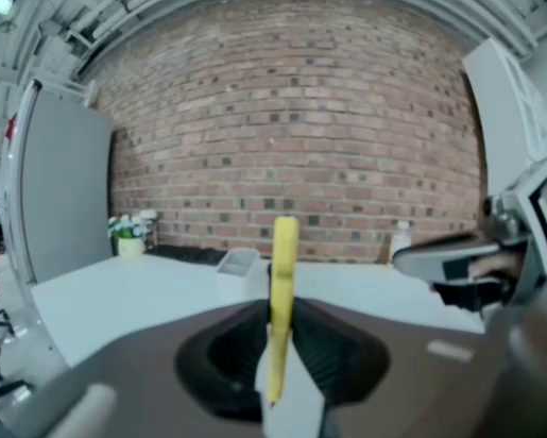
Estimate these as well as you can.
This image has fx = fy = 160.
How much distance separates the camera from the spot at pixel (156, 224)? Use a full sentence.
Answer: The spot at pixel (156, 224) lies at roughly 69.3cm from the camera.
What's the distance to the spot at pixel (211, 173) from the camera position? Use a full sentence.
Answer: In this image, the depth of the spot at pixel (211, 173) is roughly 64.1cm.
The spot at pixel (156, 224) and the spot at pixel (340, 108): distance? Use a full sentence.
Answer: As the crow flies, the spot at pixel (156, 224) to the spot at pixel (340, 108) is 97.9cm.
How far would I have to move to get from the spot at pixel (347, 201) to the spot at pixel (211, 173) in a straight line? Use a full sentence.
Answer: Measured point to point, the spot at pixel (347, 201) and the spot at pixel (211, 173) are 56.5cm apart.
